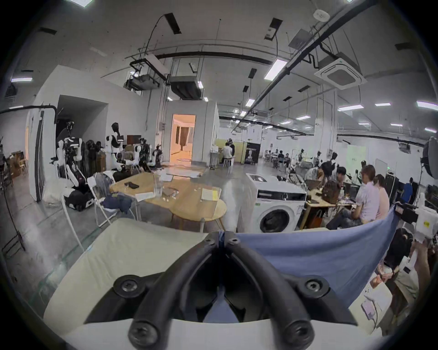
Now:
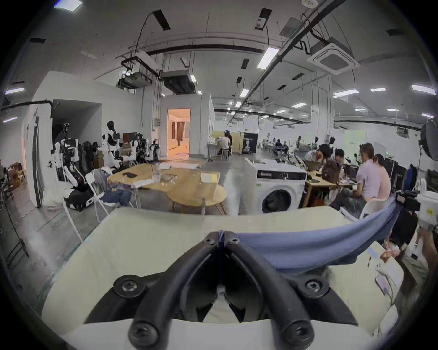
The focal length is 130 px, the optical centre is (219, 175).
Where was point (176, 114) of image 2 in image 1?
[181, 119]
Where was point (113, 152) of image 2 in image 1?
[116, 154]
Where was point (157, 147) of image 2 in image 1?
[160, 152]
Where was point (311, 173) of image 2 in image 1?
[312, 192]
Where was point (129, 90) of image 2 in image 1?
[136, 91]
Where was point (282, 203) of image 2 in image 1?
[280, 221]
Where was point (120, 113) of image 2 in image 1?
[125, 114]
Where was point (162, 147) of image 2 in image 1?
[165, 151]
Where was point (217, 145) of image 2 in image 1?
[220, 154]
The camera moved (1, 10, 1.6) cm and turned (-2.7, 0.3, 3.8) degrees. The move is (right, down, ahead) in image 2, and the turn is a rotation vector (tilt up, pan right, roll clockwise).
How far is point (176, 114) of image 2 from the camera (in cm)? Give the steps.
In image 1: (181, 119)
Lens distortion: too large to triangulate
Estimated depth ≈ 571.0 cm
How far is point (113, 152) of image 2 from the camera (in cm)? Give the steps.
In image 1: (116, 154)
Lens distortion: too large to triangulate
Estimated depth ≈ 247.7 cm
